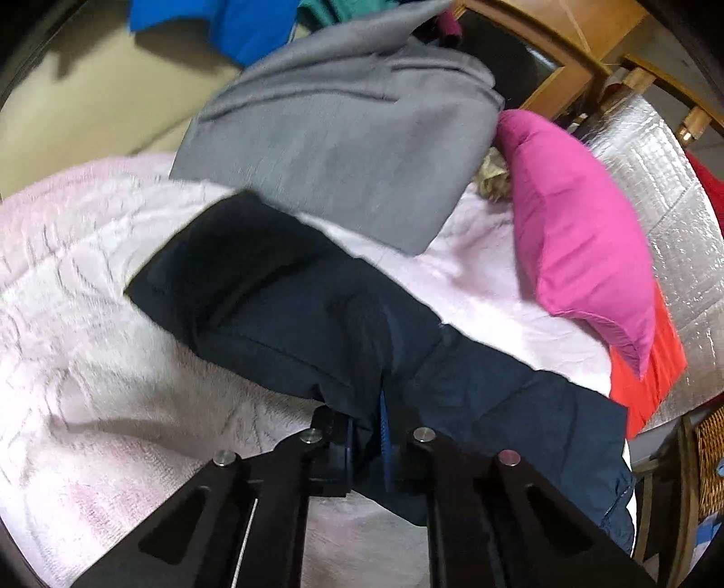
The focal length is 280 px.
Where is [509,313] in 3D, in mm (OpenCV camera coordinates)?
(187, 4, 319)

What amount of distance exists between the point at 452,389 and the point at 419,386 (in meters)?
0.022

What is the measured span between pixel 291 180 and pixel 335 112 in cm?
8.2

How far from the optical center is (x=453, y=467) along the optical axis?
0.204 ft

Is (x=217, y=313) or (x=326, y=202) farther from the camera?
(x=326, y=202)

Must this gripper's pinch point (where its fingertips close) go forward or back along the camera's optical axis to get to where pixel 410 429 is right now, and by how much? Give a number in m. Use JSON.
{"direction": "back", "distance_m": 0.049}

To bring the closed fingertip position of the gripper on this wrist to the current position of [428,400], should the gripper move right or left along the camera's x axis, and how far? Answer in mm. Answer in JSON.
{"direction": "right", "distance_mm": 35}

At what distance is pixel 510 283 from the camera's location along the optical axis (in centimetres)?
32.4

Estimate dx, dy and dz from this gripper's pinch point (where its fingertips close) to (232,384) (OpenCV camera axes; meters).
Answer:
(-0.068, 0.005, 0.002)

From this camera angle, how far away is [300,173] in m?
0.207

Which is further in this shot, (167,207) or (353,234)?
(353,234)

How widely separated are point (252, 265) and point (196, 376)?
0.218 feet

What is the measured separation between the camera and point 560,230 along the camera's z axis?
0.693 ft

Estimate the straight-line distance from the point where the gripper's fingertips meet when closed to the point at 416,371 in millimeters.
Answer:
32

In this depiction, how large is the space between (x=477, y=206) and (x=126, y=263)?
0.374 metres

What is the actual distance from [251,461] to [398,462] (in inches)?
1.69

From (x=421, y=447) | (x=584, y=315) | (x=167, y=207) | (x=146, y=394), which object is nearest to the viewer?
(x=421, y=447)

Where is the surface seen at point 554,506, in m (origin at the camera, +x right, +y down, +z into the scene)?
(0.046, 0.047, 0.042)

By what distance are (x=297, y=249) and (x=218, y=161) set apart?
13.1 centimetres

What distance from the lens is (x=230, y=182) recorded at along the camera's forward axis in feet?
0.626

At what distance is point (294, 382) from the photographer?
0.347 ft

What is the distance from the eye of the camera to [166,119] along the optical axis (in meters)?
0.149

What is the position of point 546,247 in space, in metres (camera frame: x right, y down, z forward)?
(0.175, -0.060, 0.216)

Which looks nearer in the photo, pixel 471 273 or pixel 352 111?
pixel 352 111

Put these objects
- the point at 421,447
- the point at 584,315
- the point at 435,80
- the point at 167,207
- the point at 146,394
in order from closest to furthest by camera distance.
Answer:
the point at 421,447, the point at 146,394, the point at 167,207, the point at 584,315, the point at 435,80

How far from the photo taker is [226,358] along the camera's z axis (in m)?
0.109

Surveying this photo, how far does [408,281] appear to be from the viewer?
0.839 ft
